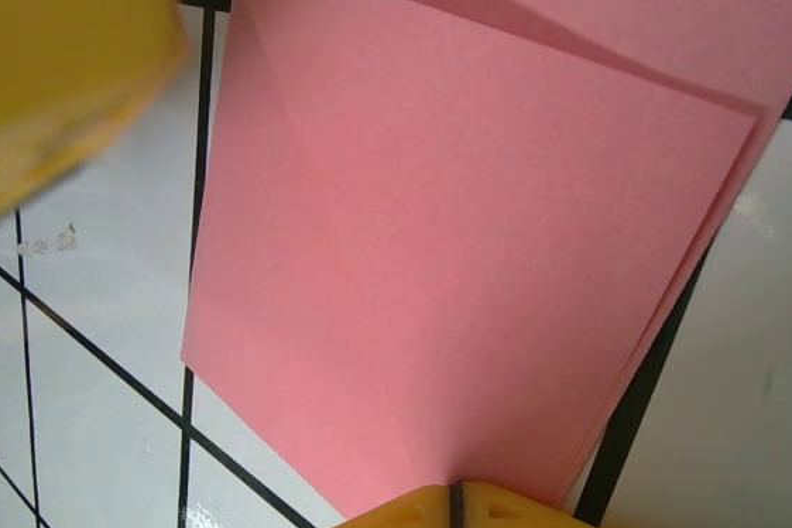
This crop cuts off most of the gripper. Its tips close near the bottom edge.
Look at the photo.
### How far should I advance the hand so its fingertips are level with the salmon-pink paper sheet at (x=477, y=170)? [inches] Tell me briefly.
0.6 in from the fingertips.

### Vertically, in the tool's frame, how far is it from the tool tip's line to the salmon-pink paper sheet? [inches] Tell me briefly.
Just 2.1 in up.

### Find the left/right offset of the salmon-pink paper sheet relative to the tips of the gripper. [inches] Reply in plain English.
Roughly 0.1 in to the right for the salmon-pink paper sheet.

